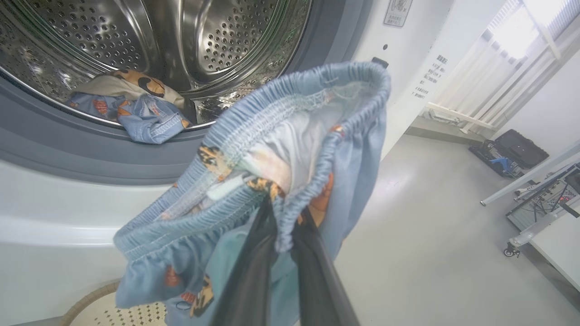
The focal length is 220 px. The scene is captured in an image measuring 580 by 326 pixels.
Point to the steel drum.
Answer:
(204,41)

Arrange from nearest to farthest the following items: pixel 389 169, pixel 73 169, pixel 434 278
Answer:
pixel 73 169, pixel 434 278, pixel 389 169

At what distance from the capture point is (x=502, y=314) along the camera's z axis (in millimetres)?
662

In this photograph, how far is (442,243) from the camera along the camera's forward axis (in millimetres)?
815

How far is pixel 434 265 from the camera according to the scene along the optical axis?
0.720m

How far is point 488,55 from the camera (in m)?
1.393

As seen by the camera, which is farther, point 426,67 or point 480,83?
point 480,83

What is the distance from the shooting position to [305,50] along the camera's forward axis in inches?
9.36

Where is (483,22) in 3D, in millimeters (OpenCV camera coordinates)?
(198, -137, 212)

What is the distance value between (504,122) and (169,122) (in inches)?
103.84

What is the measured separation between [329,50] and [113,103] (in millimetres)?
307

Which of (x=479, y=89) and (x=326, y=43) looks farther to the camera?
(x=479, y=89)

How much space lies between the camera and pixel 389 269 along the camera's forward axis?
64.6cm

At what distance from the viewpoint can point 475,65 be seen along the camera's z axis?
1.424m

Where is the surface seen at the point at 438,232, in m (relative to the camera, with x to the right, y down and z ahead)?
(0.594, 0.291, 0.859)

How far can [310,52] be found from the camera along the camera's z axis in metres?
0.231

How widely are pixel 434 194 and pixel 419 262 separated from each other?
0.477 metres

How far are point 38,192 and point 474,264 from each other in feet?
3.776
